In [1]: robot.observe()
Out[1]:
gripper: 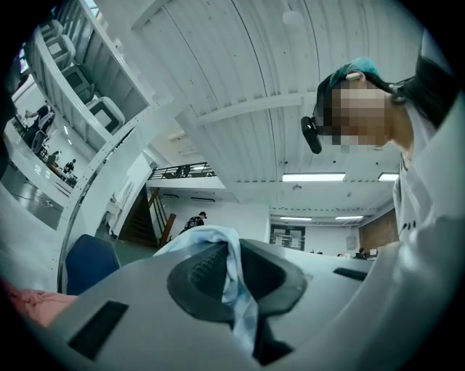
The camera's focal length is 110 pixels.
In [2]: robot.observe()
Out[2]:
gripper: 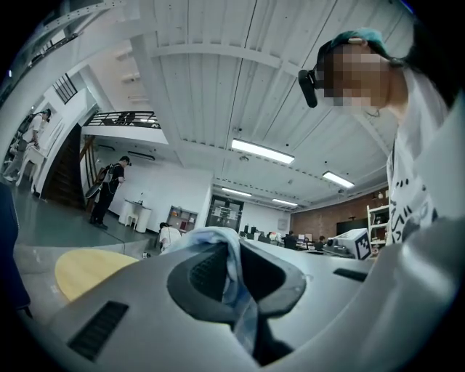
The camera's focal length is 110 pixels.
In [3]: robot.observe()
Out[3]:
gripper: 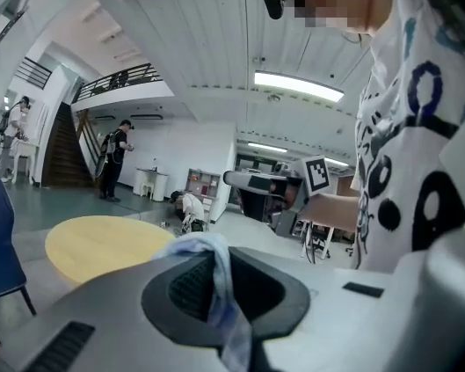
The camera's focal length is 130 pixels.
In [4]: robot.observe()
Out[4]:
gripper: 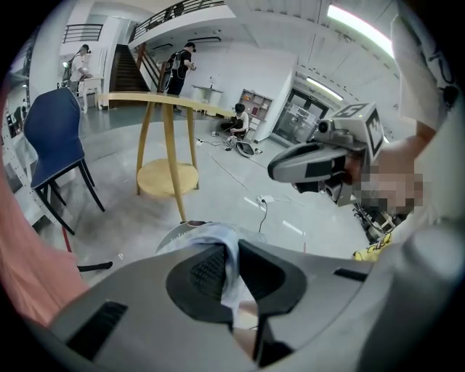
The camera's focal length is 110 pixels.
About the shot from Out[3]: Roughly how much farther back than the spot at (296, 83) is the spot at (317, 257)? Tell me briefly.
0.98 m.
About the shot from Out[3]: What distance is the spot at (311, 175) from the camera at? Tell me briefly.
About 0.21 m.
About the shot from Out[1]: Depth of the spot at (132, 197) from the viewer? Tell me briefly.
Looks like 2.30 m.
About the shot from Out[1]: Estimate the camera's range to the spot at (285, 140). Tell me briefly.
1.79 m or so.
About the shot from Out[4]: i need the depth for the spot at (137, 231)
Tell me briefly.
Approximately 0.54 m.
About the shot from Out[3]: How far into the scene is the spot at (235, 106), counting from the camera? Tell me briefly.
2.80 m, roughly.
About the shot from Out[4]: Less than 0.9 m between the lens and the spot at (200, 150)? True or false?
false
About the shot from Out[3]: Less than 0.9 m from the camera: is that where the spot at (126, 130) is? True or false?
false
